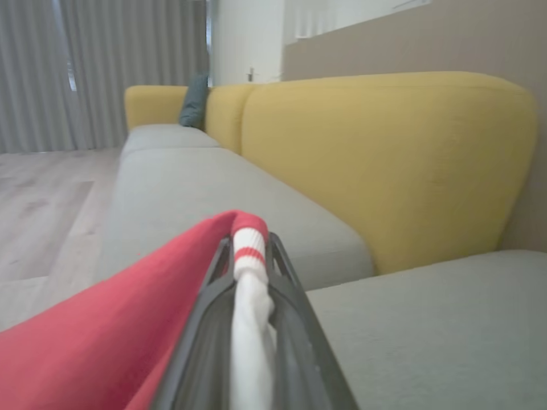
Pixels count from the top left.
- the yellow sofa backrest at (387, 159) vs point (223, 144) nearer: the yellow sofa backrest at (387, 159)
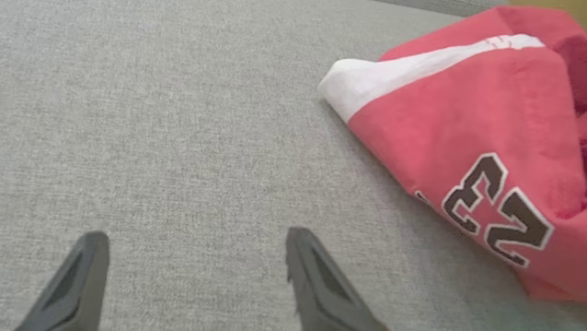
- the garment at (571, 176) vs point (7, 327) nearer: point (7, 327)
